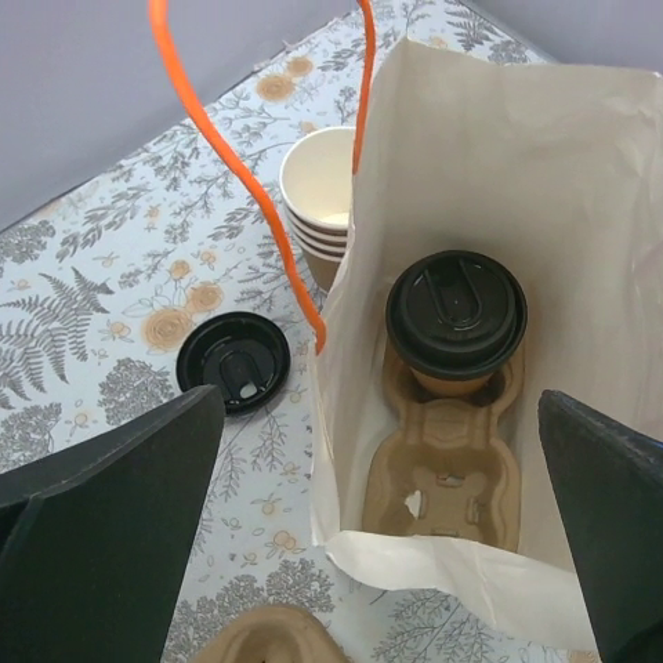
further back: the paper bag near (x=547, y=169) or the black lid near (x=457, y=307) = the black lid
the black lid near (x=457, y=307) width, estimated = 3.4 inches
